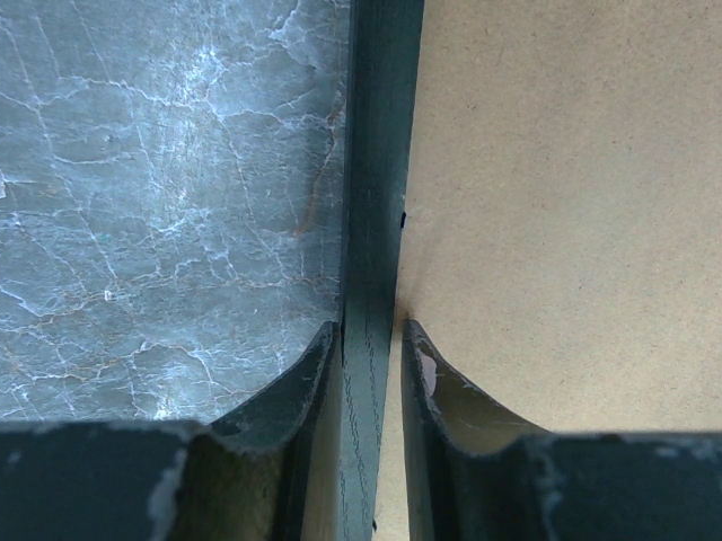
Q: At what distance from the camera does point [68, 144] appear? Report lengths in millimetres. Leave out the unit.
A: 125
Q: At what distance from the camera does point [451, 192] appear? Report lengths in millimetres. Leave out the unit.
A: 129
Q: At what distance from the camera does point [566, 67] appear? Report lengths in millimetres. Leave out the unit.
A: 115
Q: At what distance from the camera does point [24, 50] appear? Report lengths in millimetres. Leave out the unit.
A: 114
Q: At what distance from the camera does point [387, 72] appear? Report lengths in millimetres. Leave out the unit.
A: 119
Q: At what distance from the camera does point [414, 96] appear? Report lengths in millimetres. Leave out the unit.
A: 121
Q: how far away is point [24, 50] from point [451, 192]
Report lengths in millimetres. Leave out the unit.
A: 107
